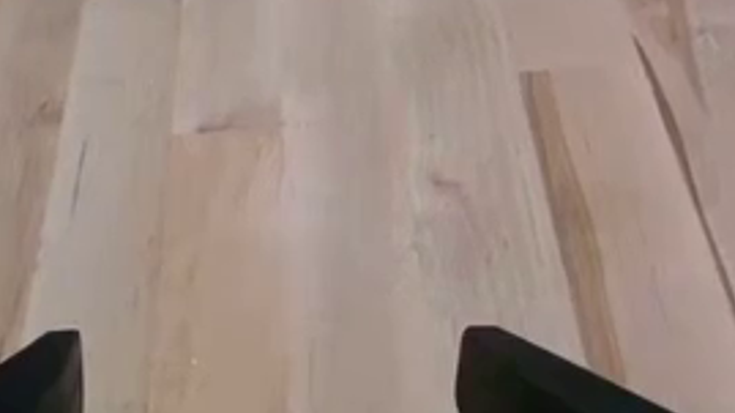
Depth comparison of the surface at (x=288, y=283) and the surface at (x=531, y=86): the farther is the surface at (x=531, y=86).
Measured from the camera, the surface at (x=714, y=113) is three hundred twenty-seven millimetres away.
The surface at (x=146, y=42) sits three hundred seventy-one millimetres from the camera.
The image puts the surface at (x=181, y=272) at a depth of two hundred ninety-seven millimetres.
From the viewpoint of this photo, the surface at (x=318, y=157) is three hundred twenty-five millimetres away.
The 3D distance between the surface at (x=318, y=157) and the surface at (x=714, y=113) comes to one hundred thirty-five millimetres.
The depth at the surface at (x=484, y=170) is three hundred seventeen millimetres.
